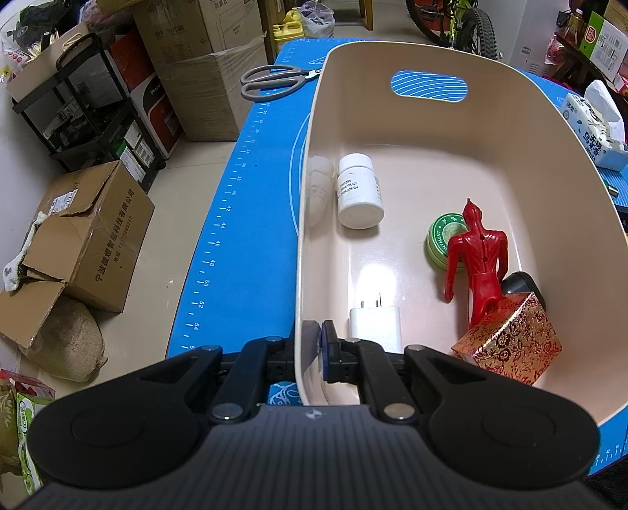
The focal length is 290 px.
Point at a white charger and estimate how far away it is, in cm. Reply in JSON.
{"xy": [375, 324], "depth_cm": 19.3}
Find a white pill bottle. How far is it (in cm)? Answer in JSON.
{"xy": [359, 192], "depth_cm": 23.0}
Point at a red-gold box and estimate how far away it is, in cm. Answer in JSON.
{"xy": [510, 345], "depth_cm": 14.4}
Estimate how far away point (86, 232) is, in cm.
58.2
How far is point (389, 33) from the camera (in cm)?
143.3
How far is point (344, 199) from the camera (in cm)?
23.5
